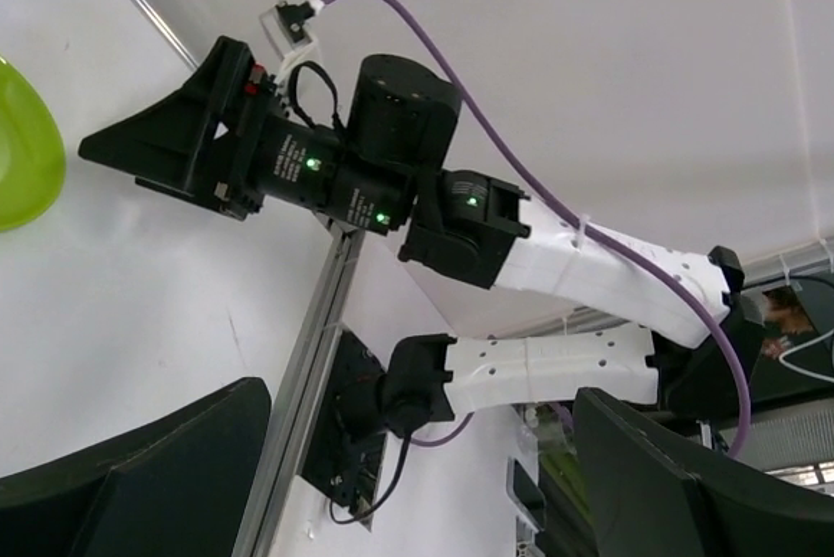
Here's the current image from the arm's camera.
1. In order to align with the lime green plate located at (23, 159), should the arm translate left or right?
Left, as far as I can tell.
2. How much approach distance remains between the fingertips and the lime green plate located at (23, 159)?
The lime green plate located at (23, 159) is 26.0 cm ahead.
